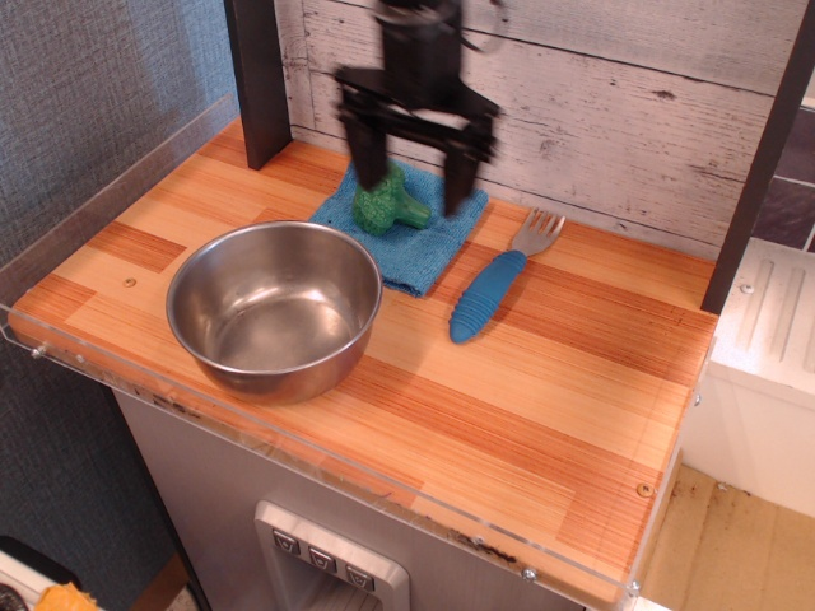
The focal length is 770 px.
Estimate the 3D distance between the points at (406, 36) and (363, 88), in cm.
4.7
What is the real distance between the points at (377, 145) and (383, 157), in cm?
1.3
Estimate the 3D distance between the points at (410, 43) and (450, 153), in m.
0.060
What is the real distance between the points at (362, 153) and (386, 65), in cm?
5.9
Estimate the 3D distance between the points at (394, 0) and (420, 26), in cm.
1.9
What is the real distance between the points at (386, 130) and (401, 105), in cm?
3.0
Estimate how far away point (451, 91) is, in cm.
42.0
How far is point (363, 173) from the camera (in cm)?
45.9
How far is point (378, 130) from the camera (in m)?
0.444
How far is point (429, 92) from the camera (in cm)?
40.7
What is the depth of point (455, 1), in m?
0.401
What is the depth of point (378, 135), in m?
0.460
